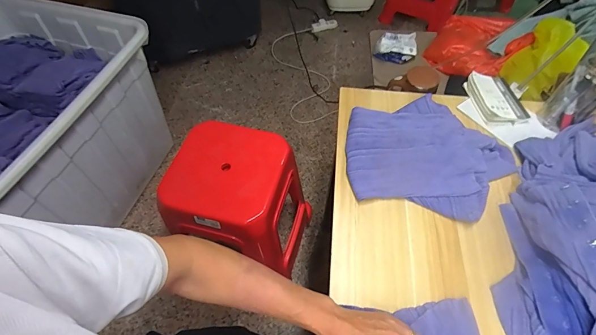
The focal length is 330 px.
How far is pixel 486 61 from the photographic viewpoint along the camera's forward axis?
1.022 metres

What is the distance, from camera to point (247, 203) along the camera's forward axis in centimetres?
84.1

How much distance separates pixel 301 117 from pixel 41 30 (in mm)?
1124

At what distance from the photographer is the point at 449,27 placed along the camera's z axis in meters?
1.115

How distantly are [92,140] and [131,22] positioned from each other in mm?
450

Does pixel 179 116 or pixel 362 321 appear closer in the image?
pixel 362 321

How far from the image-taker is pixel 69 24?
122.5 centimetres

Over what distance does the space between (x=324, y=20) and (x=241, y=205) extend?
1560 millimetres

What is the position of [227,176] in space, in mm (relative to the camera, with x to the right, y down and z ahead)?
(-190, 24, 895)

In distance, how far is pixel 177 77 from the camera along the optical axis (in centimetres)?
184.2

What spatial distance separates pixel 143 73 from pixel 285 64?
895 millimetres

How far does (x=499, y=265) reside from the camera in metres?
0.585

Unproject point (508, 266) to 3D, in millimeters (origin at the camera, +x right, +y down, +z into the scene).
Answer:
(371, 175, 585)

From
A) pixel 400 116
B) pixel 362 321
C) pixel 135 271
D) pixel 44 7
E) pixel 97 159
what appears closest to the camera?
pixel 135 271

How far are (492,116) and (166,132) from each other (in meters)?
1.128

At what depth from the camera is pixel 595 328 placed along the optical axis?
1.412 ft

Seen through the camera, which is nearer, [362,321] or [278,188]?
[362,321]

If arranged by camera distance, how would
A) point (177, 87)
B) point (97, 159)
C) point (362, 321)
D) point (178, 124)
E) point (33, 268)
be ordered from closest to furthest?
point (33, 268)
point (362, 321)
point (97, 159)
point (178, 124)
point (177, 87)

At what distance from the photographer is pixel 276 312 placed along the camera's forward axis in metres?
0.459

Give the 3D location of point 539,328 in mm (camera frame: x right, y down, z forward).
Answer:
(351, 235, 483)

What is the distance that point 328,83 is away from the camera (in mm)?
1811

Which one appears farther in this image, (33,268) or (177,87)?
(177,87)

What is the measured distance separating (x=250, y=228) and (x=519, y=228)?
56.6 cm
